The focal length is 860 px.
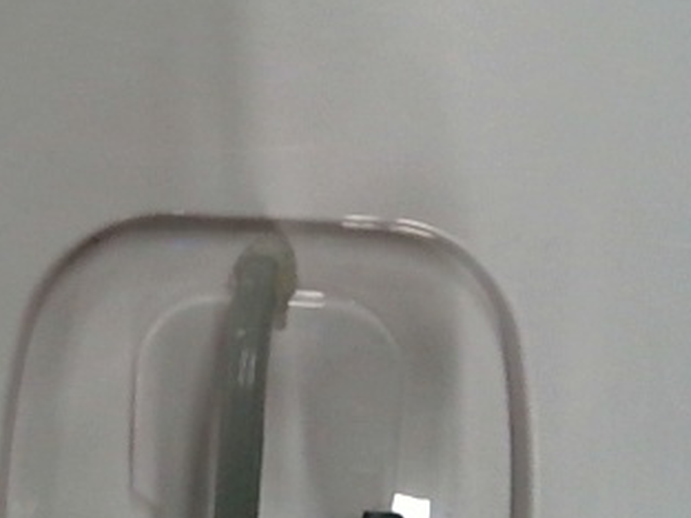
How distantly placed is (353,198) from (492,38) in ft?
0.120

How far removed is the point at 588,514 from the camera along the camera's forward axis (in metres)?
0.167

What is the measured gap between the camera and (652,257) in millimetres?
163

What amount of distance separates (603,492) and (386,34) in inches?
3.65

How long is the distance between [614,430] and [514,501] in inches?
0.88

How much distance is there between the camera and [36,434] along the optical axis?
0.150 metres

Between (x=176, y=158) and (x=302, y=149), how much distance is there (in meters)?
0.022

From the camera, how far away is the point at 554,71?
156 millimetres

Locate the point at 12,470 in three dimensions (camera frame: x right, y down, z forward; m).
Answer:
(-0.061, 0.039, 0.150)

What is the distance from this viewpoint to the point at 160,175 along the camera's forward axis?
14.7 centimetres

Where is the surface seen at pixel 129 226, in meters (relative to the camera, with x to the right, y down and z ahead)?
(-0.038, -0.006, 0.148)

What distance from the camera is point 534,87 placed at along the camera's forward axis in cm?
15.6

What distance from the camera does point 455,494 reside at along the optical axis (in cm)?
16.3

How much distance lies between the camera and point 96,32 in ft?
0.467

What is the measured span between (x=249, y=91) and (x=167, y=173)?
0.020 meters

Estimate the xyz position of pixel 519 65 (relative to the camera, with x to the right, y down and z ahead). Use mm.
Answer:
(30, -34, 155)

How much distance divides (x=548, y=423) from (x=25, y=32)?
4.59 inches

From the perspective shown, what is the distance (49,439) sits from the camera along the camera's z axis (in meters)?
0.151
